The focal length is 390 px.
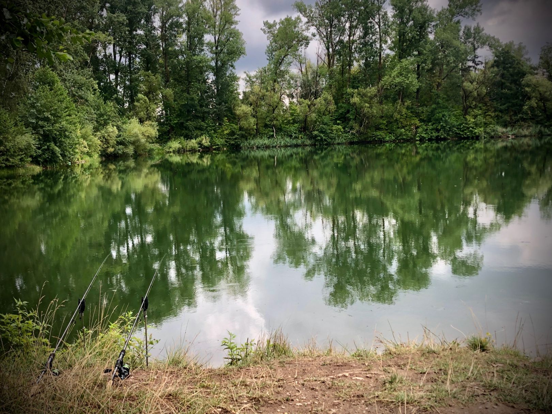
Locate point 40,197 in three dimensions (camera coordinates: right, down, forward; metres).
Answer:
(-8.63, -0.36, 14.27)

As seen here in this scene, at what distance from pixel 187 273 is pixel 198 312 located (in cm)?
160

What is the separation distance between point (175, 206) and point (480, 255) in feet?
28.8

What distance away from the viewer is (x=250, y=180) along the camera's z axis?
17.6 metres

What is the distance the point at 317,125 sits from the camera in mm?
42500

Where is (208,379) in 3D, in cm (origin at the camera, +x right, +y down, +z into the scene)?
(-56, 145, 326)

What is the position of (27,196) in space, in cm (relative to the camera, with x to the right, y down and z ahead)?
(-918, -40, 1441)

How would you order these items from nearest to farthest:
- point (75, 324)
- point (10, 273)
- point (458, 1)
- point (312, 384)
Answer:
1. point (312, 384)
2. point (75, 324)
3. point (10, 273)
4. point (458, 1)

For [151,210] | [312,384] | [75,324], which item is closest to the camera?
[312,384]

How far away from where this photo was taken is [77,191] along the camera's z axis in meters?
15.5

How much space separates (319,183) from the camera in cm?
1581

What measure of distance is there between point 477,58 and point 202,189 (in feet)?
121

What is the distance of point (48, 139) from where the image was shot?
75.3 ft

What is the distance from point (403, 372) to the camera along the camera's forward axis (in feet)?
10.4

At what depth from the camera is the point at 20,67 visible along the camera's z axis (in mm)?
21141

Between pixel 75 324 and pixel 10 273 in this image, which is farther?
pixel 10 273

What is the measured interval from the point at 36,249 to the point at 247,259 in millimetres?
4610

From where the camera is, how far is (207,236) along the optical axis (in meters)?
8.94

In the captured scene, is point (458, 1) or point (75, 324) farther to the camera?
point (458, 1)

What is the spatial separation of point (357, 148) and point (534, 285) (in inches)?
1200

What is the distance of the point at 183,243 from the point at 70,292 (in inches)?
110

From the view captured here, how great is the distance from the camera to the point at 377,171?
18.2 meters

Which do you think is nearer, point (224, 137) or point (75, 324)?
point (75, 324)
